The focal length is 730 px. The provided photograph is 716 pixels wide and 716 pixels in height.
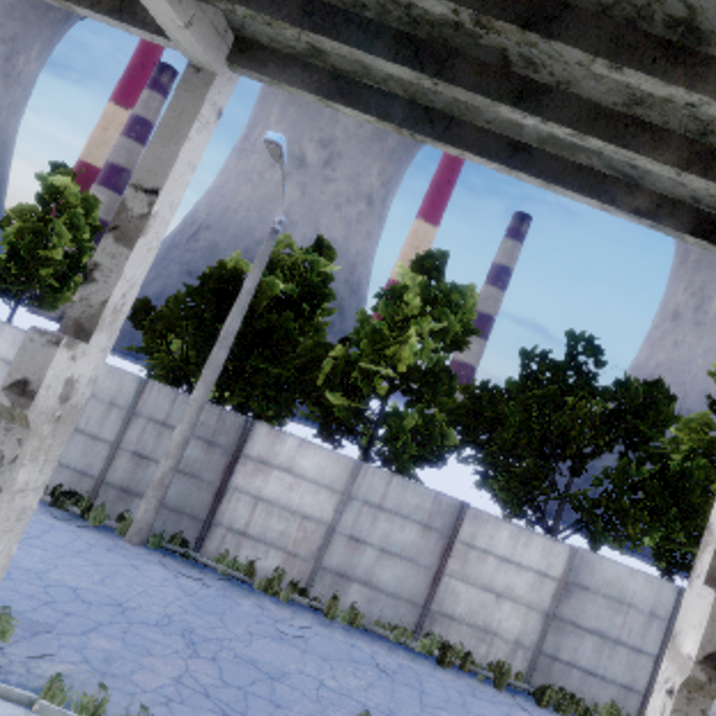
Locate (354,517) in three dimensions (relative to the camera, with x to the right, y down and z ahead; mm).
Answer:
(106, 4139, 19706)

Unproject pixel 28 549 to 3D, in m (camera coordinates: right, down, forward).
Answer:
(-6.44, 3.88, 16.87)

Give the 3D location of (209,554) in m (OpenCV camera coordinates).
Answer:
(-3.54, 5.02, 20.27)

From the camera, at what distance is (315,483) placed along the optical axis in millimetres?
19986

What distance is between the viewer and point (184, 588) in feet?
57.7

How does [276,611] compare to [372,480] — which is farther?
[372,480]

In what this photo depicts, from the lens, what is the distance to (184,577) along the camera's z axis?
18382 mm

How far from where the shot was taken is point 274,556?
20.0 metres

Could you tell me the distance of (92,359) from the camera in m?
7.21

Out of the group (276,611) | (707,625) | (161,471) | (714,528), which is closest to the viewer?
(707,625)

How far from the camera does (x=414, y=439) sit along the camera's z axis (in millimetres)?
23525

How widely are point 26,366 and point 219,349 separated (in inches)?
517

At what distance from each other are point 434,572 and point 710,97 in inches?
650

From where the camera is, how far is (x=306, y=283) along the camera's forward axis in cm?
3561

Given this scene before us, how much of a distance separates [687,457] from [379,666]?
1157cm

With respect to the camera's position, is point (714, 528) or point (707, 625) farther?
point (714, 528)

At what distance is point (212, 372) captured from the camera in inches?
779

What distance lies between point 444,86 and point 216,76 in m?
2.46

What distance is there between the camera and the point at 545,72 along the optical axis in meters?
5.39

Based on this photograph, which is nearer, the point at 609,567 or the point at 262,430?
the point at 609,567

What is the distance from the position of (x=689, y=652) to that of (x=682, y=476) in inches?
587

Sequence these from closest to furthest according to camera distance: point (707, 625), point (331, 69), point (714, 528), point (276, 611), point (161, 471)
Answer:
point (707, 625), point (714, 528), point (331, 69), point (276, 611), point (161, 471)

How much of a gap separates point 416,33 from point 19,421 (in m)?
4.52
